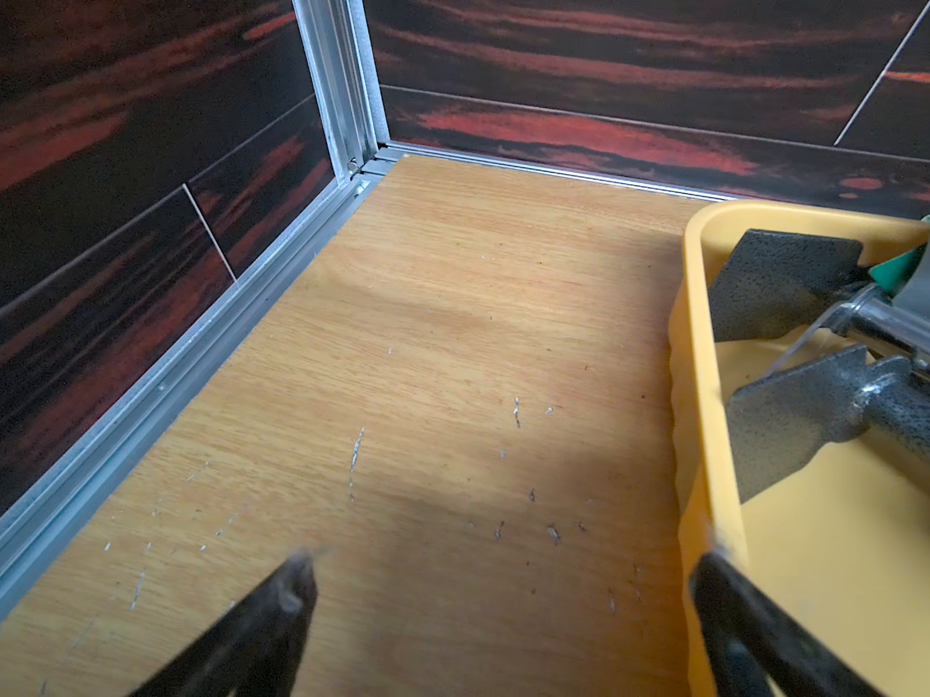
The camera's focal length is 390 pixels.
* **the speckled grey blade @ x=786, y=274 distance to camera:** 8.2 inches.
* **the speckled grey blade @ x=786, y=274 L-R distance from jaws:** 6.1 inches right.
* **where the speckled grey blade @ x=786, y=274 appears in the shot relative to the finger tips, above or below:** Above.
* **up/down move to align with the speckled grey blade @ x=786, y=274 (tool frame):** 1.1 inches up.
